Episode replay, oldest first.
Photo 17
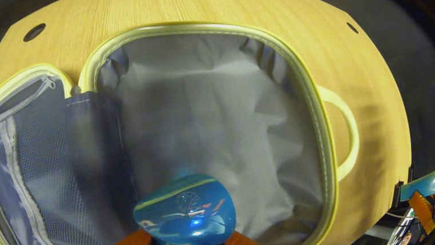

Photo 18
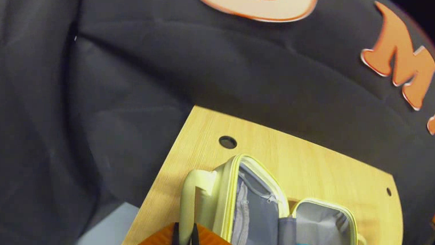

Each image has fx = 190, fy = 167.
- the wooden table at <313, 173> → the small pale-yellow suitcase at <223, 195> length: 50.2 cm
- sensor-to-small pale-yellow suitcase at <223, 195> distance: 18.0 cm
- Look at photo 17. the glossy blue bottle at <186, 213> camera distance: 9.0 cm
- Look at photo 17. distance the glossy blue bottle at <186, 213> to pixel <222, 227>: 2.6 cm
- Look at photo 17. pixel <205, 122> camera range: 20.4 cm
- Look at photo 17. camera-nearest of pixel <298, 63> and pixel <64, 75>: Pixel <64, 75>
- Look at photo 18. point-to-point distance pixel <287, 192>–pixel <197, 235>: 42.5 cm
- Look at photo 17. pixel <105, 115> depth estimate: 14.8 cm
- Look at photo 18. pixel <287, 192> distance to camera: 45.5 cm
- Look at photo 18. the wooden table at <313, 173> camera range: 54.6 cm
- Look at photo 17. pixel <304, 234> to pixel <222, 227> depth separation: 7.4 cm
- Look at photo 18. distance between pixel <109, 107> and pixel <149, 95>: 15.5 cm
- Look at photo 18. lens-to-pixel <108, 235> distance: 71.9 cm
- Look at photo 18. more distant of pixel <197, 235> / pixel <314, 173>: Pixel <314, 173>
